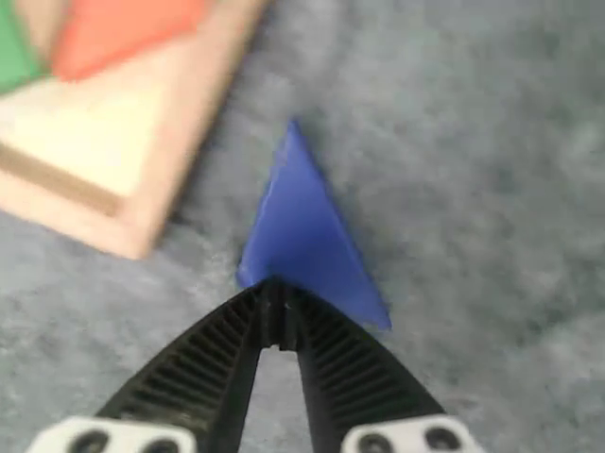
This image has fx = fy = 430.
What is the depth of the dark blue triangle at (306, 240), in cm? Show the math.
True span ≈ 3.5 cm
Opposite edges: (236, 273), (345, 222)
Span in the image = √((345 - 236)² + (273 - 222)²) = 120 px
Distance from the camera = focal length · true span / span in the image = 430 · 3.5 / 120 = 12.5 cm
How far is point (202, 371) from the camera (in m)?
0.090
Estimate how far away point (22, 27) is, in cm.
9.5
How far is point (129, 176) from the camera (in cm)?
11.4
